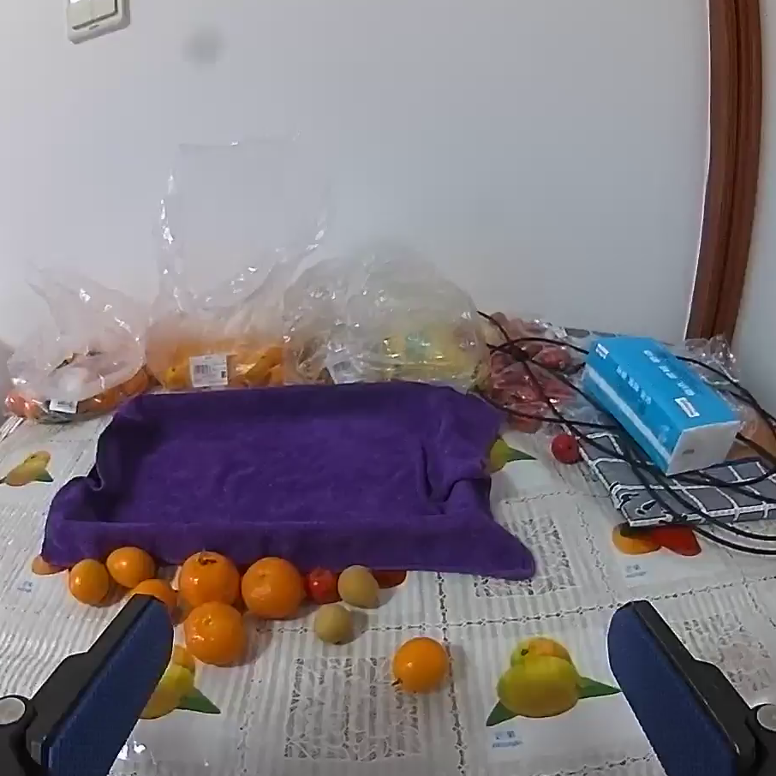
foreground pick, the small red fruit at (320, 582) vs the purple towel at (349, 474)	small red fruit
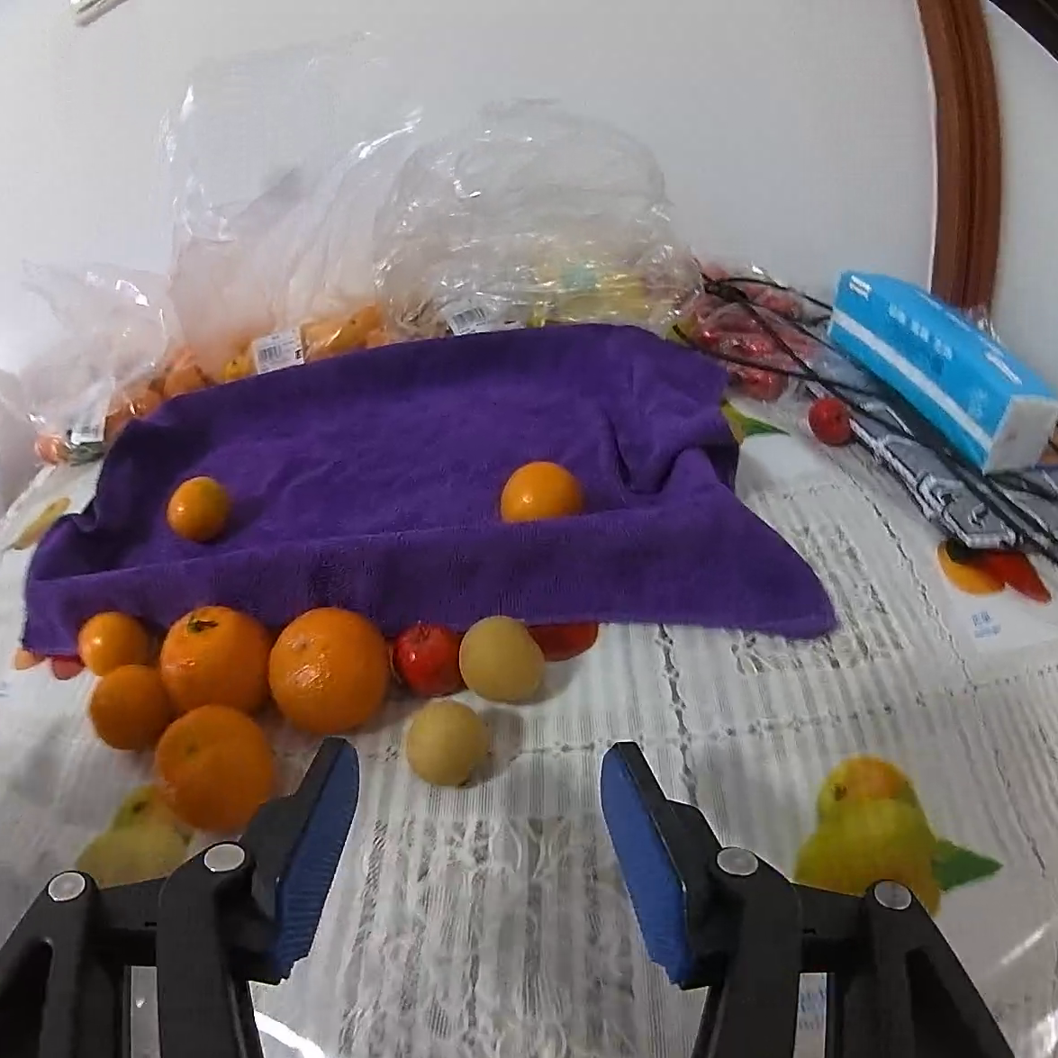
foreground pick, the orange at (330, 672) vs the purple towel	orange
